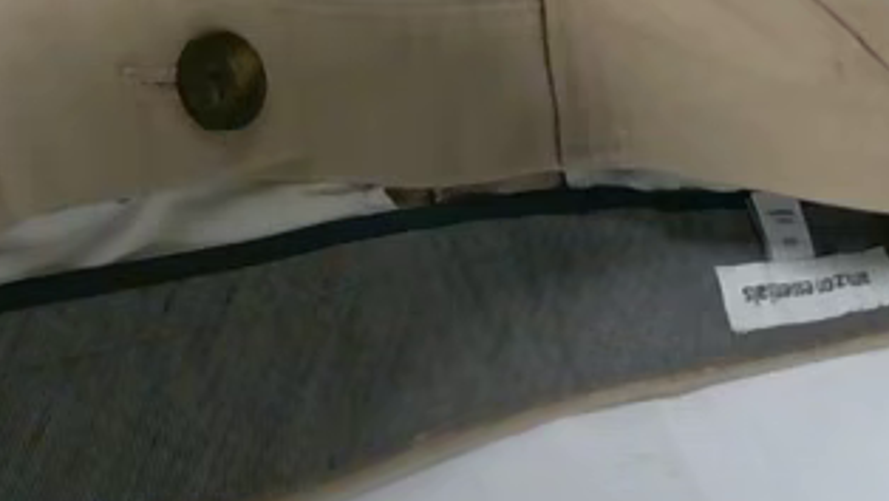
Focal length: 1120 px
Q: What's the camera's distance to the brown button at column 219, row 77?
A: I'd say 218 millimetres.
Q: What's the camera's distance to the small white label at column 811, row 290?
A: I'd say 294 millimetres.
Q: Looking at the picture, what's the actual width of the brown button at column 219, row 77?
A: The brown button at column 219, row 77: about 17 millimetres.
